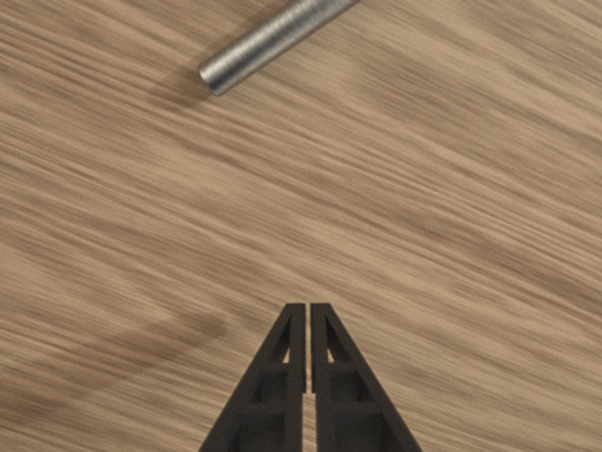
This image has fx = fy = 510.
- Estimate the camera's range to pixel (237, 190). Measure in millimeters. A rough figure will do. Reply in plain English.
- About 120 mm from the camera.
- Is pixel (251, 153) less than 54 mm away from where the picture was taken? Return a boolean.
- False
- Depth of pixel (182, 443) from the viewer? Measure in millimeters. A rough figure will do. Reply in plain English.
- Somewhere near 145 mm.
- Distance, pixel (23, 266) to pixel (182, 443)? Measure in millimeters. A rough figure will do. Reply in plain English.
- Just about 65 mm.
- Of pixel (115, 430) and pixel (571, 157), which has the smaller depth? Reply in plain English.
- The closer one is pixel (571, 157).
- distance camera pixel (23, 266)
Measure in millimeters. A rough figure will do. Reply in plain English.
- That's 126 mm.
